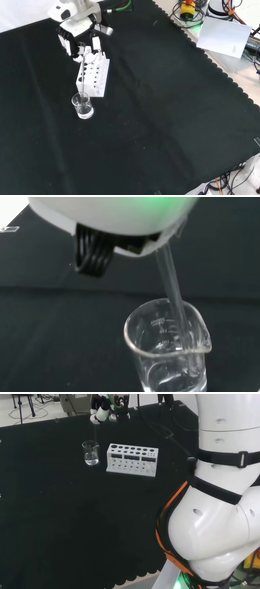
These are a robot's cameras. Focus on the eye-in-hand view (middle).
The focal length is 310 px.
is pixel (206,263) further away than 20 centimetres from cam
yes
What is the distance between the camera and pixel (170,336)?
31.6 centimetres
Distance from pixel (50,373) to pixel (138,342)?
13.9 centimetres
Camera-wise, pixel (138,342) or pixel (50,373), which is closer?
pixel (138,342)
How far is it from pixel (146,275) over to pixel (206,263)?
9.0 centimetres
